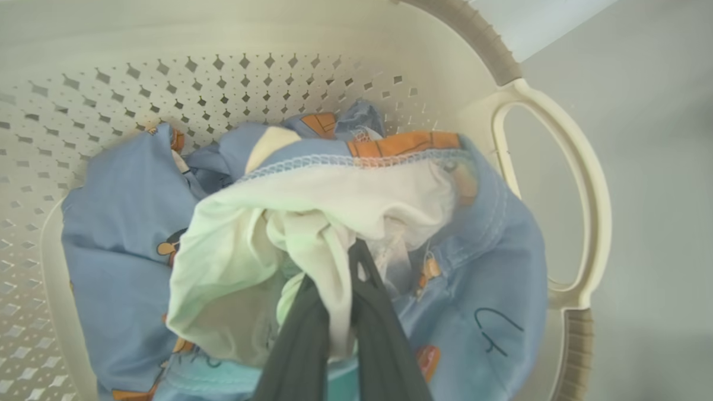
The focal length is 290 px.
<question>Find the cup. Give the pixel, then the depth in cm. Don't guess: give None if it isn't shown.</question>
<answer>None</answer>
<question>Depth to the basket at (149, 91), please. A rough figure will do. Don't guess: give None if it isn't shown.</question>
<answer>around 12 centimetres</answer>
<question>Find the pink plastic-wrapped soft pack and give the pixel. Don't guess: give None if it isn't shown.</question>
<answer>None</answer>
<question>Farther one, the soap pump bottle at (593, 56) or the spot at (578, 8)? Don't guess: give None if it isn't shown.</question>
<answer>None</answer>
